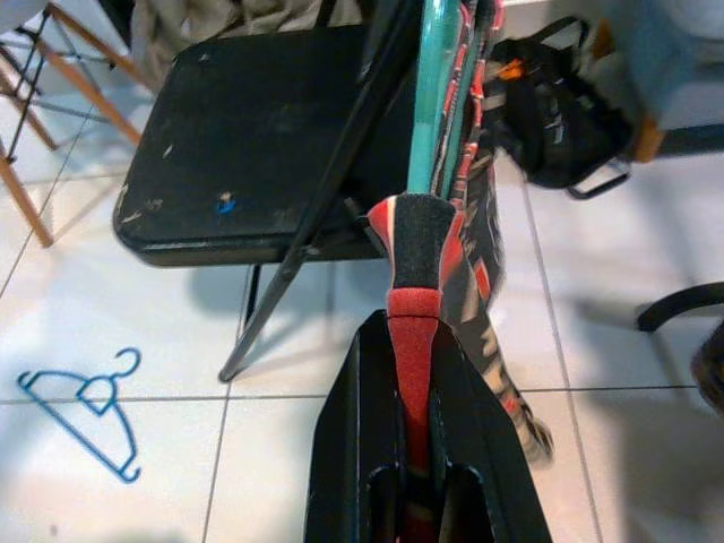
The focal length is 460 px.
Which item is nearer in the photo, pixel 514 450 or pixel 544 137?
pixel 514 450

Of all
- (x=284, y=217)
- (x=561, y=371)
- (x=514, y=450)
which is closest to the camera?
(x=514, y=450)

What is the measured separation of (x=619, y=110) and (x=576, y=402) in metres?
0.556

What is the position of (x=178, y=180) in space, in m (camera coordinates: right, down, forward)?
(-0.214, -0.099, 0.524)

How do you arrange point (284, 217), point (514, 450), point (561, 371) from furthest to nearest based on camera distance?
point (561, 371)
point (284, 217)
point (514, 450)

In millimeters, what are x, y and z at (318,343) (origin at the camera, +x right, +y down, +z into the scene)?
(-83, 143, 843)

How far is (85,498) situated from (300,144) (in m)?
0.715

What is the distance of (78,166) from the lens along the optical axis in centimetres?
117.5

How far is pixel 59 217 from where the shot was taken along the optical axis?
1094mm

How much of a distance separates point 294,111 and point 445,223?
50.7 centimetres

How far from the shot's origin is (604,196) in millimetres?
853

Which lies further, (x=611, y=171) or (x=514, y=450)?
(x=611, y=171)

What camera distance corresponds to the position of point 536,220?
852 millimetres

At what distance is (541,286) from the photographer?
2.593 ft

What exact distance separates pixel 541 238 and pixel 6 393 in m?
1.071

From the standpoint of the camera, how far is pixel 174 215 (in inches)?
19.69

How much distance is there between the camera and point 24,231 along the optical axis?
3.574ft

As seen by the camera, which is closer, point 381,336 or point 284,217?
point 381,336

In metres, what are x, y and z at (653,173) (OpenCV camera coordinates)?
(0.552, -0.176, 0.859)

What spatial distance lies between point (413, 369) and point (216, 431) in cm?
81.6

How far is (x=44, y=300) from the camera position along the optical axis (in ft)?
3.210

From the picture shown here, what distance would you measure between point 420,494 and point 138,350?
3.104 ft

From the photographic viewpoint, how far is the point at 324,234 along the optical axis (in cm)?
43.0
